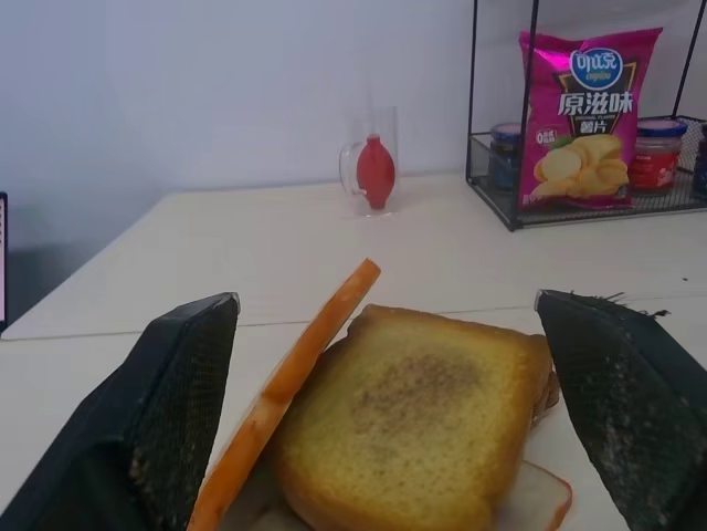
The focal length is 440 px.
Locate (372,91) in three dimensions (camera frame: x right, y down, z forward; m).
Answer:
(0.031, -0.265, 0.646)

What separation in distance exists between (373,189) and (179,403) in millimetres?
495

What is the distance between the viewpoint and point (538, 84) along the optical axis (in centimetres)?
45.8

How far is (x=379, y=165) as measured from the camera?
537 mm

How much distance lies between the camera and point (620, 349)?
7.1 centimetres

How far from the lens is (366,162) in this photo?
0.54m

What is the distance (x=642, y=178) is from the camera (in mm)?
528

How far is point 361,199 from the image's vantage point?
21.96 inches

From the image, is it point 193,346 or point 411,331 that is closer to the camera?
point 193,346

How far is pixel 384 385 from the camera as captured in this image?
0.720 ft

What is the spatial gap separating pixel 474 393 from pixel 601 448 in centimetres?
13.7

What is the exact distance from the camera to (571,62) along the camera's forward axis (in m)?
0.45

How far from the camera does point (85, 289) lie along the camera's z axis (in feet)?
1.48

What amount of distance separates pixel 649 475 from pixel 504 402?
0.472 feet

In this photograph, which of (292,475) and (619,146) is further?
(619,146)

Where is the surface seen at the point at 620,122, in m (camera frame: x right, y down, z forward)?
(0.281, -0.157, 0.455)

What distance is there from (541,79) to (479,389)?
1.248 ft

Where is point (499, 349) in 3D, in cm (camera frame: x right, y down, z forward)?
(8.0, 4.2, 23.9)

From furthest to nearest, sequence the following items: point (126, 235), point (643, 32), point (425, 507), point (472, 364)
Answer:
point (126, 235), point (643, 32), point (472, 364), point (425, 507)

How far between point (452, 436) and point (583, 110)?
16.01 inches

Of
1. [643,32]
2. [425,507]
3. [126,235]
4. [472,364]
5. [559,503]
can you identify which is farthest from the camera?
[126,235]

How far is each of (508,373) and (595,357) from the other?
0.499 ft

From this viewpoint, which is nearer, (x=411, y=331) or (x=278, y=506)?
(x=278, y=506)
